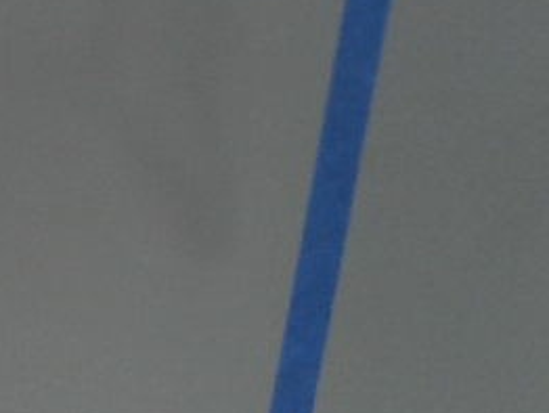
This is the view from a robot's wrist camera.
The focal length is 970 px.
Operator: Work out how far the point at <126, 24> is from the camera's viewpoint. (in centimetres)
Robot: The depth at the point at <126, 24> is 21.4 cm.
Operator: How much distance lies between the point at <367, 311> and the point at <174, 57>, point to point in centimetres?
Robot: The straight-line distance between the point at <367, 311> and the point at <174, 57> is 7.3 cm.
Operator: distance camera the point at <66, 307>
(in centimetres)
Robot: Along the camera's viewing axis, the point at <66, 307> is 22.2 cm out.
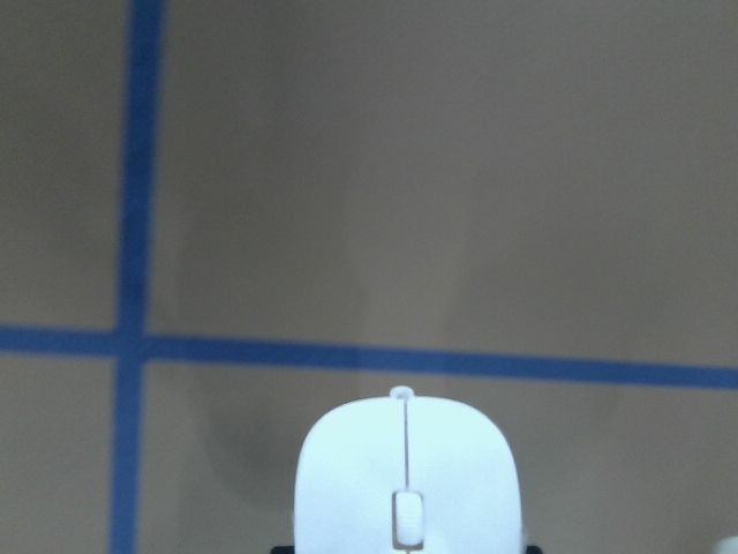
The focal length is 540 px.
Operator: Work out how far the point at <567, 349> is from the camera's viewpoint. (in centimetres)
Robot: The depth at the point at <567, 349> is 21.7 cm.
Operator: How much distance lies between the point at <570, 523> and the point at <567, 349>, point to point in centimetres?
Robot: The straight-line distance between the point at <570, 523> and the point at <567, 349> is 8.8 cm.
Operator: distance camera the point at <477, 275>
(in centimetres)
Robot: Along the camera's viewing axis, the point at <477, 275> is 20.1 cm out.
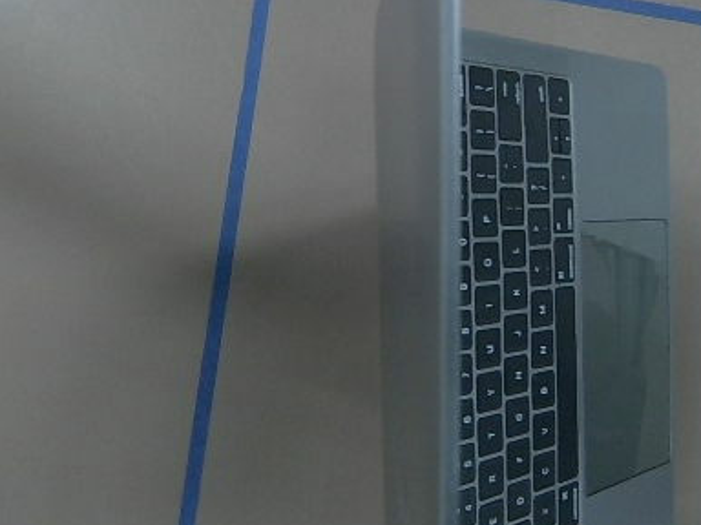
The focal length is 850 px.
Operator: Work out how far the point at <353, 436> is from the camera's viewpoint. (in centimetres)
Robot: The depth at the point at <353, 436> is 52.9 cm.
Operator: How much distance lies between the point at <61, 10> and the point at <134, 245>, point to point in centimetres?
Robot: The straight-line distance between the point at <61, 10> and the point at <134, 245> is 15.8 cm.
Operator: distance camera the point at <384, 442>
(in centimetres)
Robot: Along the camera's viewing axis, the point at <384, 442> is 50.6 cm out.
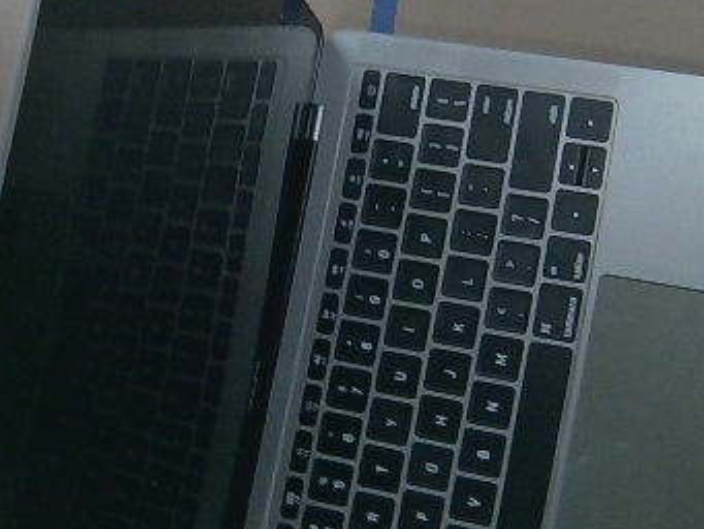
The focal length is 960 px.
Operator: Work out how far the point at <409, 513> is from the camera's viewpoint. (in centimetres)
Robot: The depth at the point at <409, 513> is 38.2 cm.
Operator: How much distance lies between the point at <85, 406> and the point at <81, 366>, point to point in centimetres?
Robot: The straight-line distance between the point at <85, 406> and the point at <81, 366> is 1.2 cm.
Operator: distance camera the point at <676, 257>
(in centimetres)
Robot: Along the camera's viewing axis, the point at <676, 257> is 38.4 cm out.
